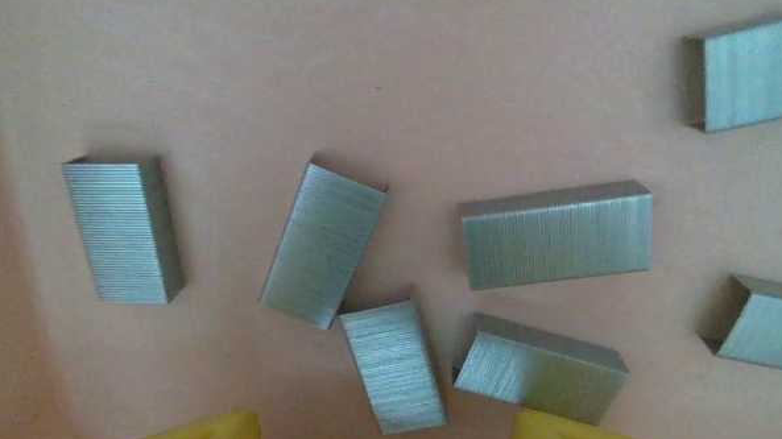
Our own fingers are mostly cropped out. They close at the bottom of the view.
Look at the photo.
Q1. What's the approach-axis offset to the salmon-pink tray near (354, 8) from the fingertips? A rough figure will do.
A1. About 0.01 meters along the axis.

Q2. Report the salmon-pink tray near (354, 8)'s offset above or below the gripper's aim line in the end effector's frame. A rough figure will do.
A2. The gripper should go 0.07 meters up.

